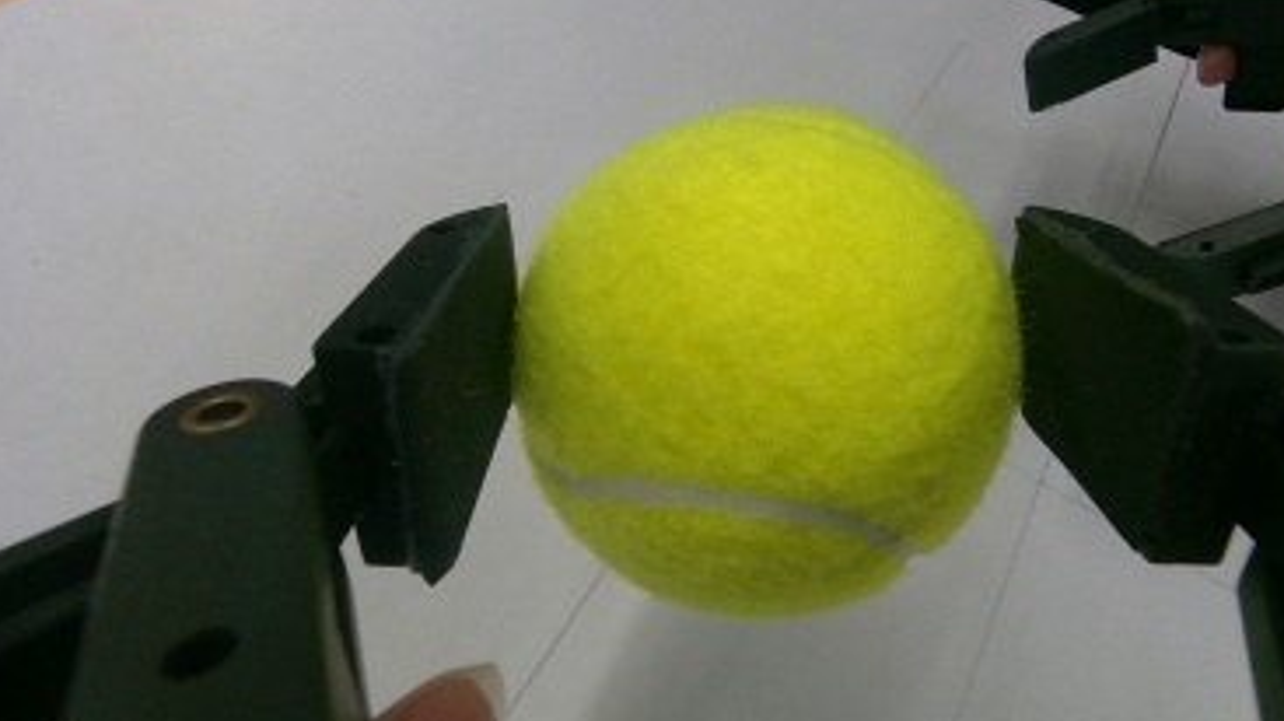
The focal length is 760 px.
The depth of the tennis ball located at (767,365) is 6.8 centimetres.
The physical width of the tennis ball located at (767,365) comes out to 5.4 centimetres.
